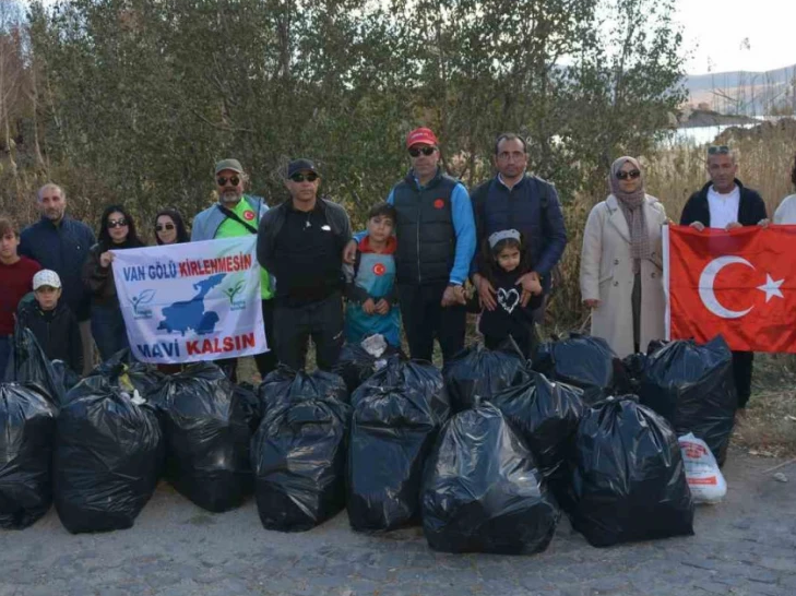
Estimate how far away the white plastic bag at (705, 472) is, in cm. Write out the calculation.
Opposite edges: (689, 433), (714, 504)
Real size ≈ 38.5 cm
Size in the image = √((714 - 689)² + (504 - 433)²) = 75 px
Focal length ≈ 920 px
Distance = focal length · real size / size in the image = 920 · 38.5 / 75 = 472.3 cm
